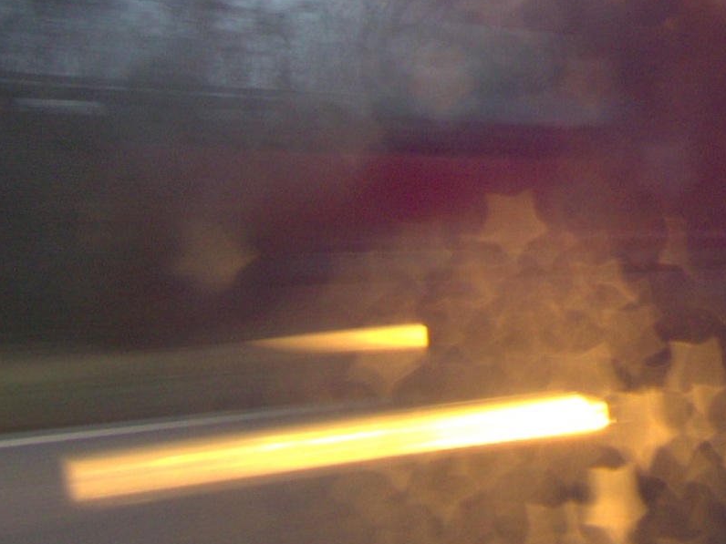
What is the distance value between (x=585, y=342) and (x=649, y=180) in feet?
2.54

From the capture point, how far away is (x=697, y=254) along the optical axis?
3.32m

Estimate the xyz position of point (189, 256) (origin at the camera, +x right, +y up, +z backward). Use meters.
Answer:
(-1.97, 0.20, -11.35)

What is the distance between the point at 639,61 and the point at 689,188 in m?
2.50

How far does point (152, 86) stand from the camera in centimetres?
1106

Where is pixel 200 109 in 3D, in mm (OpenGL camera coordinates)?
(-2045, 2045, -12311)

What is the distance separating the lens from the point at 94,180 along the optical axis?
11515mm

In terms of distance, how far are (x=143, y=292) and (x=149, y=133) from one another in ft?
8.55

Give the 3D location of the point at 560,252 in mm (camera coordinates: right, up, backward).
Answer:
(884, 75, -3961)

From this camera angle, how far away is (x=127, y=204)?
36.5ft

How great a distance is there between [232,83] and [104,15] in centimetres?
171

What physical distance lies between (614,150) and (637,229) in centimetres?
33

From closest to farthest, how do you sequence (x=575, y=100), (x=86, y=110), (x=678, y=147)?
1. (x=678, y=147)
2. (x=575, y=100)
3. (x=86, y=110)

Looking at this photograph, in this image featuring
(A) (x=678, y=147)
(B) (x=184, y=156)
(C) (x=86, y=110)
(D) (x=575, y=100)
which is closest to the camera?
(A) (x=678, y=147)

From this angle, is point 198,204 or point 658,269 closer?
point 658,269

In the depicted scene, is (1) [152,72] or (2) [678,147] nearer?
(2) [678,147]

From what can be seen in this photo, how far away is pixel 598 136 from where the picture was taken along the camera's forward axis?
12.2 ft

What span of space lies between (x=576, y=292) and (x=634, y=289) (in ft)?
1.36

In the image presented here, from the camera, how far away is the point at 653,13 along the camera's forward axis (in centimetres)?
506

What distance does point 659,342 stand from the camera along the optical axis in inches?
136

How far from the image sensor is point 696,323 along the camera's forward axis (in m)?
3.38

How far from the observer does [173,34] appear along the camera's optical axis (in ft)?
39.0

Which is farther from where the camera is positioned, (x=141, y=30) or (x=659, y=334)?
(x=141, y=30)
